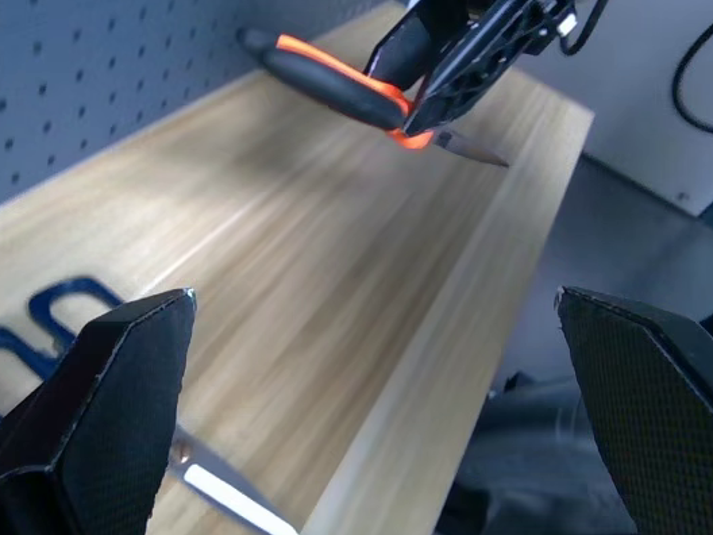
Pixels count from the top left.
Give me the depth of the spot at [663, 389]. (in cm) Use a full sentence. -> The distance from the camera to the spot at [663, 389] is 7.5 centimetres.
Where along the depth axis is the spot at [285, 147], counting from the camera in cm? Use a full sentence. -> Measured from the camera, the spot at [285, 147] is 39.2 centimetres away.
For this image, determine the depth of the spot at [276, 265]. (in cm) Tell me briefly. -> The spot at [276, 265] sits 31.8 centimetres from the camera.
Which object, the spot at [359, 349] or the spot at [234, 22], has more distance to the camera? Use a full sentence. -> Of the spot at [359, 349] and the spot at [234, 22], the more distant from the viewpoint is the spot at [234, 22].
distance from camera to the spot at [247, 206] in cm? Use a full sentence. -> From where the picture was taken, the spot at [247, 206] is about 34.1 centimetres away.
